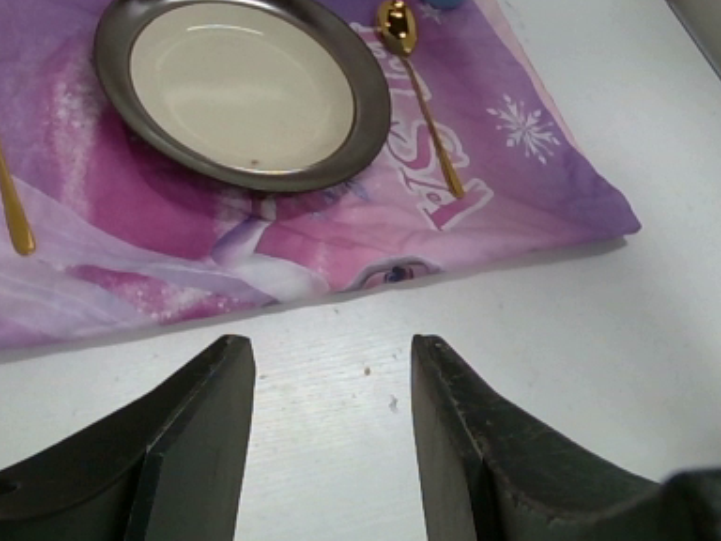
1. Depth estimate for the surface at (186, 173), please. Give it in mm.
About 503 mm
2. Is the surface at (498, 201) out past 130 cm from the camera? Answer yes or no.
No
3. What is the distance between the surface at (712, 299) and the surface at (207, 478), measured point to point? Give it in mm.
About 628 mm
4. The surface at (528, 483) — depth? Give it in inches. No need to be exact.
About 3 in
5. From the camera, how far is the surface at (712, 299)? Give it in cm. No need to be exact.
About 64 cm
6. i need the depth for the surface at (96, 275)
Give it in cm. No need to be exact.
About 43 cm
